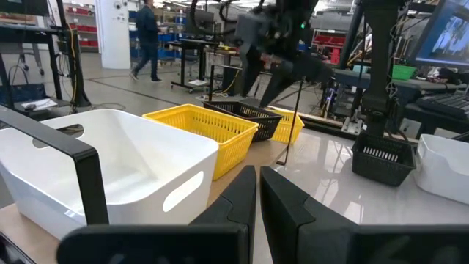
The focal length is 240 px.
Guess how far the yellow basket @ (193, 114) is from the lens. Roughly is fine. 0.53 m
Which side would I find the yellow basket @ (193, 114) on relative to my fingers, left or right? left
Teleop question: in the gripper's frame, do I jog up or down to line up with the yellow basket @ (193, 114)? down
